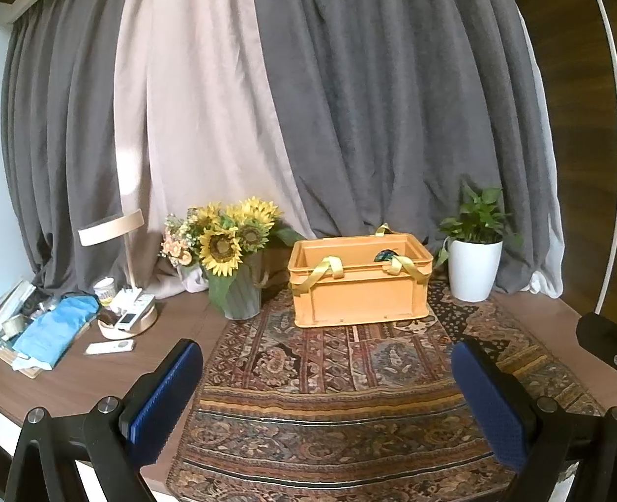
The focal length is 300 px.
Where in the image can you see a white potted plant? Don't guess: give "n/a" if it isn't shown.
x=476, y=255
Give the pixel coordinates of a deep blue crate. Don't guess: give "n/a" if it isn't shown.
n/a
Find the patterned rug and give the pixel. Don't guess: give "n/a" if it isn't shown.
x=331, y=393
